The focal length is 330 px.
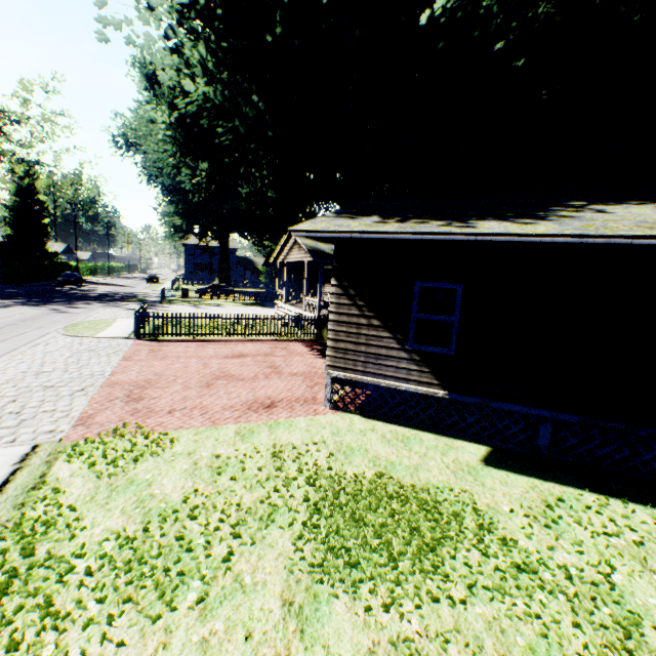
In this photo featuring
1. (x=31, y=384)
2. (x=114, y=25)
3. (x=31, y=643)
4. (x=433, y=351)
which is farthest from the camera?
(x=114, y=25)

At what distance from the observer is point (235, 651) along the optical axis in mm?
3074

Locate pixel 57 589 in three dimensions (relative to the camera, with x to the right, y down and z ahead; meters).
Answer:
(-2.86, 2.78, 3.48)

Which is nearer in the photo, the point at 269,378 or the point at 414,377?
the point at 414,377

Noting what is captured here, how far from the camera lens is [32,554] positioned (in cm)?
388

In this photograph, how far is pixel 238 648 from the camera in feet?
10.2

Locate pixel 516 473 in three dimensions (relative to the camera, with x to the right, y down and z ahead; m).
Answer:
(3.68, 2.84, 6.42)

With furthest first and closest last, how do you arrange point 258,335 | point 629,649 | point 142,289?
point 142,289
point 258,335
point 629,649

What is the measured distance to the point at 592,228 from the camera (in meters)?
5.57

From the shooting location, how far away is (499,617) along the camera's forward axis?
11.7ft

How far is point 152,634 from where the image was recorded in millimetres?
3152

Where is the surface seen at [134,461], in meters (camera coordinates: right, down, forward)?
(-3.46, 2.39, 5.87)

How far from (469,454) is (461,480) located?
1104 mm

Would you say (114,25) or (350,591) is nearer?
(350,591)

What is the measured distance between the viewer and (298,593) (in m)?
3.68

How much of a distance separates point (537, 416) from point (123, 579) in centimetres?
764

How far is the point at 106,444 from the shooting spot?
635cm

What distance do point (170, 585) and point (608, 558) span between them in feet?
18.3

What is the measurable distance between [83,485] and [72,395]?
4.39 meters

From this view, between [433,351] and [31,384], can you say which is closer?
[433,351]

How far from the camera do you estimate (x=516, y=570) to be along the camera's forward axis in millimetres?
4180

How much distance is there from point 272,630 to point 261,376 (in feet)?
26.8

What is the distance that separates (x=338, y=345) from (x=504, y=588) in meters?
5.63
